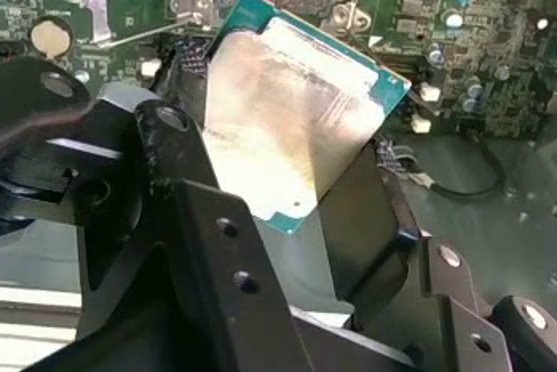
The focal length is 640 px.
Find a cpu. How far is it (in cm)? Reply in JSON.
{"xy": [286, 109], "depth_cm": 14.5}
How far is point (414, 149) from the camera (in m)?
0.35
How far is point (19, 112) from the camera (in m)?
0.09
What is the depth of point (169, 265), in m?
0.08
